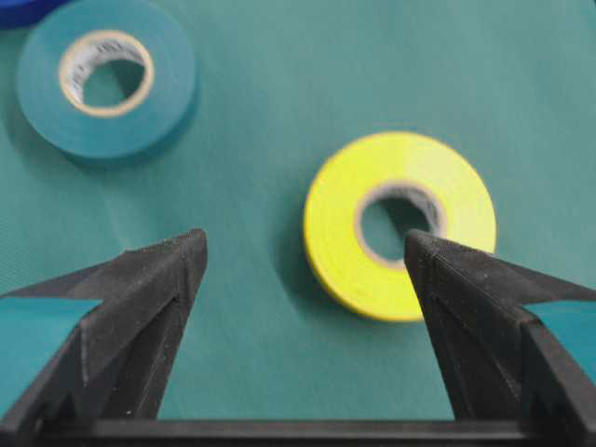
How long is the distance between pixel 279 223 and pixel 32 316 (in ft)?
0.517

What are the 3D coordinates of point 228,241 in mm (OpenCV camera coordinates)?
(-25, 9, 245)

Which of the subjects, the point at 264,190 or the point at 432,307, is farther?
the point at 264,190

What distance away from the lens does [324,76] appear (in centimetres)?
26.2

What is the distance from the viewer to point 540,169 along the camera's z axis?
0.257 metres

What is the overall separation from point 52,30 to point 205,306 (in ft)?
0.426

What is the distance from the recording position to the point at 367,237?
0.246 m

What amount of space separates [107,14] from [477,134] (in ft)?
0.544

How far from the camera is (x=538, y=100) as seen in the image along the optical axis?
26.4 cm

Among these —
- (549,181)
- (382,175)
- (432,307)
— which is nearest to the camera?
(432,307)

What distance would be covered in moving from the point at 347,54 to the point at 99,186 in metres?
0.123

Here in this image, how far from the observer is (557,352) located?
3.45 inches

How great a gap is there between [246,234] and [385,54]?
103mm

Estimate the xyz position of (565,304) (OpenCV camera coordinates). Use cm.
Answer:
(4.6, 1.4, 9.7)

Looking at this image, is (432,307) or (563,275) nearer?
(432,307)

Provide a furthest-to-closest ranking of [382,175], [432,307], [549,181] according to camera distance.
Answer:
[549,181] → [382,175] → [432,307]

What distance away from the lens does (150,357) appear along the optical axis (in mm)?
133

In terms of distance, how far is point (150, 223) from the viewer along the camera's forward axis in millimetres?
245

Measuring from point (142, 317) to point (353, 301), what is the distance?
0.117 meters

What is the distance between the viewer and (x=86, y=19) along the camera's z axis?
0.245 metres

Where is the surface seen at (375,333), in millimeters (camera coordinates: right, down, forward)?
(35, 46, 240)

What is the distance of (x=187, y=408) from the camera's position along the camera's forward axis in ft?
0.757

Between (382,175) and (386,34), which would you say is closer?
(382,175)
